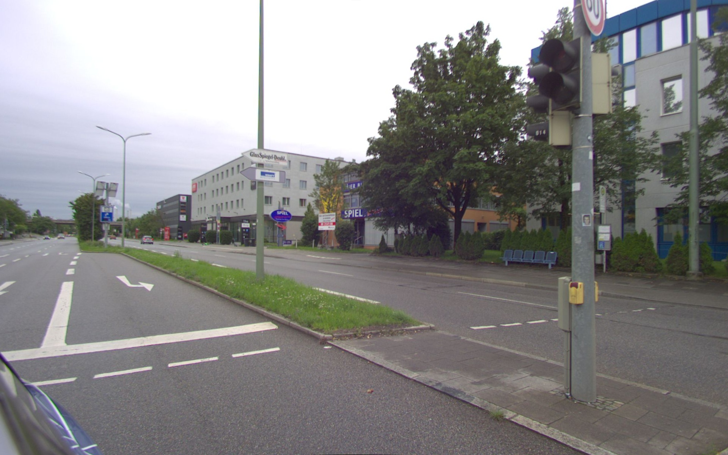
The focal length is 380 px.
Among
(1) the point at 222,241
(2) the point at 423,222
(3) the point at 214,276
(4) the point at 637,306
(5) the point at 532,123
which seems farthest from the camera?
(1) the point at 222,241

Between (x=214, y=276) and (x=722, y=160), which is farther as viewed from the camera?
(x=722, y=160)

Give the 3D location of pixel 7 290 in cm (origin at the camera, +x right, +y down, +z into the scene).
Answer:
(-989, 176, 1065)

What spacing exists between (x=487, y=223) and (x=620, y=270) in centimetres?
2969

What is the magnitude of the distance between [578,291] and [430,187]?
11252mm

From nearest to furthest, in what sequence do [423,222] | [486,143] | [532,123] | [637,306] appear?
[532,123] → [637,306] → [486,143] → [423,222]

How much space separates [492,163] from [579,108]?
18606mm

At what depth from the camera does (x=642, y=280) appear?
13.5 m

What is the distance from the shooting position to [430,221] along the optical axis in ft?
93.0

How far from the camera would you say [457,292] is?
11.3m

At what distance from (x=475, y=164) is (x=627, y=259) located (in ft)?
25.9

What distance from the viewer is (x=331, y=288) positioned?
1157 centimetres

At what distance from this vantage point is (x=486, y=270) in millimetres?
17749

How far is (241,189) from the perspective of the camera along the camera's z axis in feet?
222

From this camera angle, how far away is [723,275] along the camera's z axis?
43.0 feet

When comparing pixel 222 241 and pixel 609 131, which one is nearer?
pixel 609 131

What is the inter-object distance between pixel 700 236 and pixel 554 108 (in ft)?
77.8

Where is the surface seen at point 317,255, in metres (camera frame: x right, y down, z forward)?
(-3.46, 2.38, 31.84)

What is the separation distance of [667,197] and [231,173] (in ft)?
219

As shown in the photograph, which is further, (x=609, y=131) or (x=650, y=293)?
(x=609, y=131)

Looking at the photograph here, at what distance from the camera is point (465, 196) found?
23.0m

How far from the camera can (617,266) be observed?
15.4 m

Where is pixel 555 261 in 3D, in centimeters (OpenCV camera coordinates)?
(890, 154, 1708)
